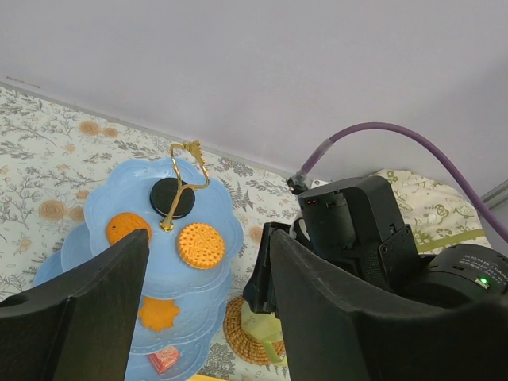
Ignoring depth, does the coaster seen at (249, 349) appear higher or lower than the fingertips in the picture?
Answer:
The coaster seen at (249, 349) is lower in the picture.
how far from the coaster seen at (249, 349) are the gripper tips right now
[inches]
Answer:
16.2 in from the fingertips.
